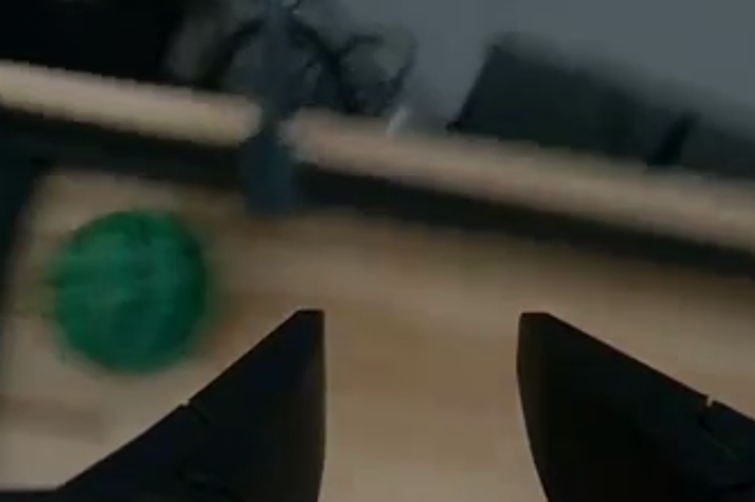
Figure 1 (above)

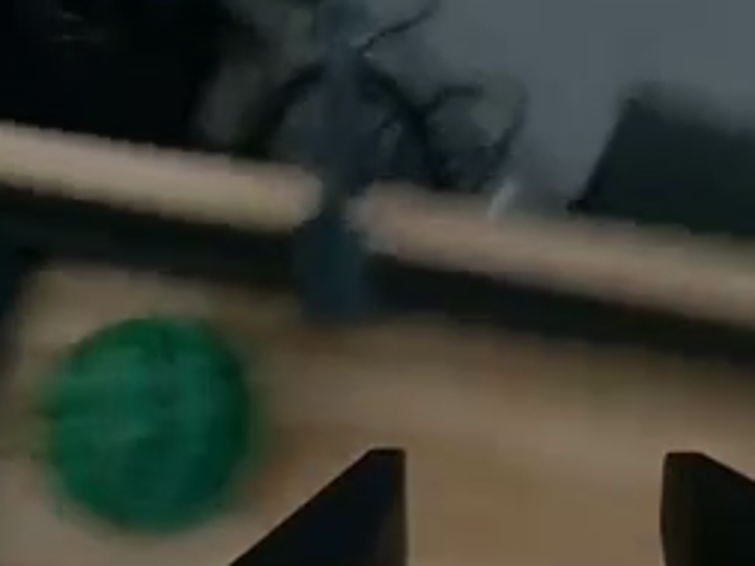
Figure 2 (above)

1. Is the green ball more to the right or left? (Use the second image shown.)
Left
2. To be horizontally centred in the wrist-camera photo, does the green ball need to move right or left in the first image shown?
Right
